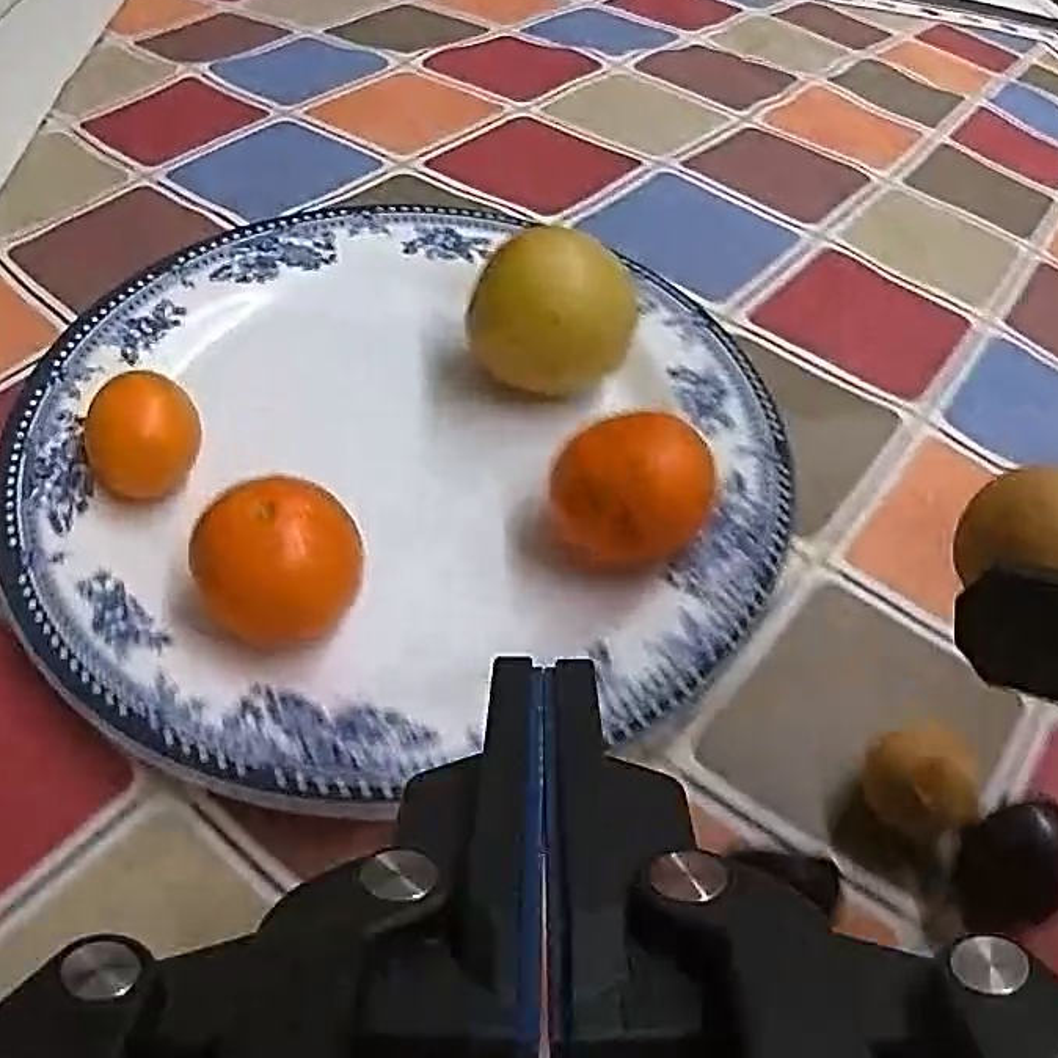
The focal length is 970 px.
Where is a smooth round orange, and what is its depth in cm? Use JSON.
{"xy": [277, 554], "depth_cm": 20.2}
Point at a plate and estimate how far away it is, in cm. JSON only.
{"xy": [311, 335], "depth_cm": 29.6}
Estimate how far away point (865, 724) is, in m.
0.218
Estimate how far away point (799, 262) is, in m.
0.356
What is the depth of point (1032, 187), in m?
0.434
